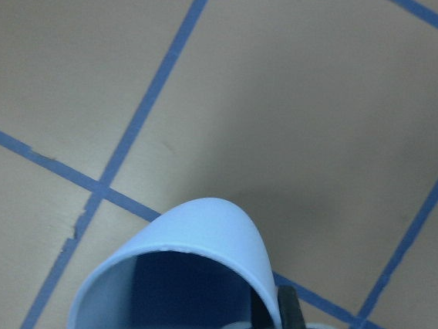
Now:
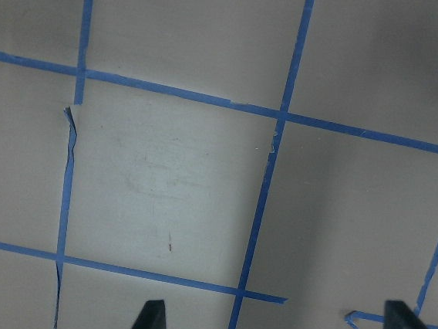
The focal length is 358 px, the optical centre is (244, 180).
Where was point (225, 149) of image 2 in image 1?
[5, 215]
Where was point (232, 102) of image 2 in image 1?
[32, 150]
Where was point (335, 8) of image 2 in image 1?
[207, 63]
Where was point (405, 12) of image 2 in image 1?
[303, 95]
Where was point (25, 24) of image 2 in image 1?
out of view
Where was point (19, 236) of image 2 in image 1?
out of view
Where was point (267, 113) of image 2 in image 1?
[80, 180]
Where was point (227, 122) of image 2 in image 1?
[18, 177]
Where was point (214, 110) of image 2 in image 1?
[3, 155]
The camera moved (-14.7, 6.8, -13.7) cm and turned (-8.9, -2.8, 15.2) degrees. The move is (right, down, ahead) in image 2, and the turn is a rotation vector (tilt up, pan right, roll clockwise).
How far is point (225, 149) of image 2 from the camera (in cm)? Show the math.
Same point in image 1: (5, 215)
Lens distortion: small
With the camera's turn undone = (5, 215) rotated by (8.9, 2.8, -15.2) degrees = (42, 216)
Parallax in x = 42 - 225 = -183 px
Pixels from centre = 42 - 244 = -202 px
Depth = (focal length * move right - pixels from centre * move ahead) / parallax = (358 * (-14.7) - (-202) * (-13.7)) / (-183) = (-5262.6 - 2767.4) / (-183) = -8030 / (-183) = 43.9 cm
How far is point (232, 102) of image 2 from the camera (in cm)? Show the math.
Same point in image 1: (32, 150)
Lens distortion: small
With the camera's turn undone = (32, 150) rotated by (8.9, 2.8, -15.2) degrees = (45, 149)
Parallax in x = 45 - 232 = -187 px
Pixels from centre = 45 - 244 = -199 px
Depth = (focal length * move right - pixels from centre * move ahead) / parallax = (358 * (-14.7) - (-199) * (-13.7)) / (-187) = (-5262.6 - 2726.3) / (-187) = -7988.9 / (-187) = 42.7 cm
